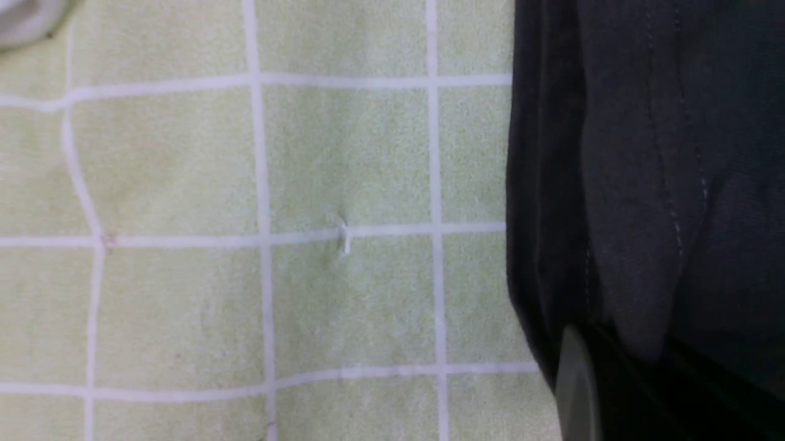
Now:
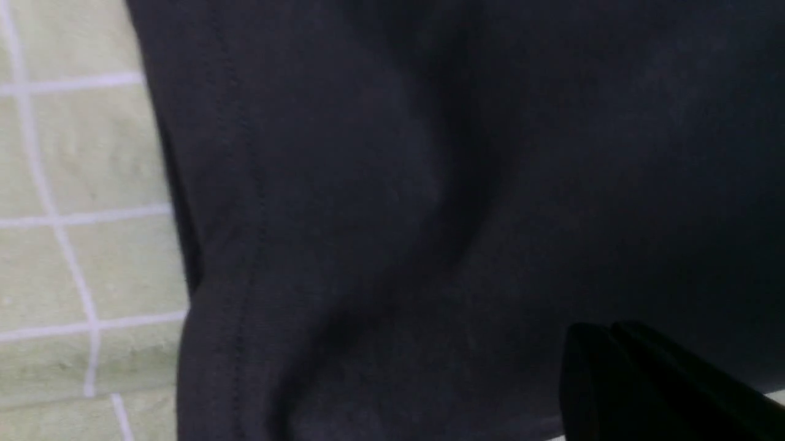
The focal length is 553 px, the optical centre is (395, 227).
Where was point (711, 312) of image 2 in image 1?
out of view
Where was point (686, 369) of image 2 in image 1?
on the gripper
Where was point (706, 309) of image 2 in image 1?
out of view
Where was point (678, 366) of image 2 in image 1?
on the gripper
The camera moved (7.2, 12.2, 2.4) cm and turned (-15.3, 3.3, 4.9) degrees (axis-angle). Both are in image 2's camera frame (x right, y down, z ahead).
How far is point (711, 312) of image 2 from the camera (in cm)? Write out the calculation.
In image 1: out of view, so can't triangulate
Estimated depth ≈ 18.5 cm
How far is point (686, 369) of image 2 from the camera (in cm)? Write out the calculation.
In image 1: it moves with the camera, so can't triangulate
Estimated depth ≈ 9.7 cm
